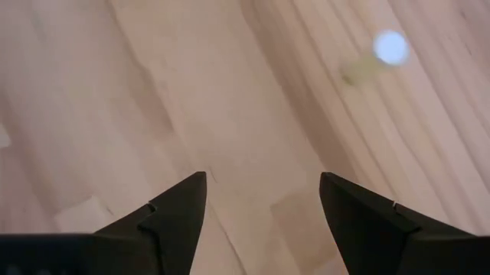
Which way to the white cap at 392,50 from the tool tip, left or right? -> Right
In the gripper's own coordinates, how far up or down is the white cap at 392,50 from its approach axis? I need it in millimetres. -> Up by 53 millimeters
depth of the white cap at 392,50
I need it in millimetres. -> 191 millimeters
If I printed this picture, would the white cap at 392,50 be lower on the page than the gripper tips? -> No
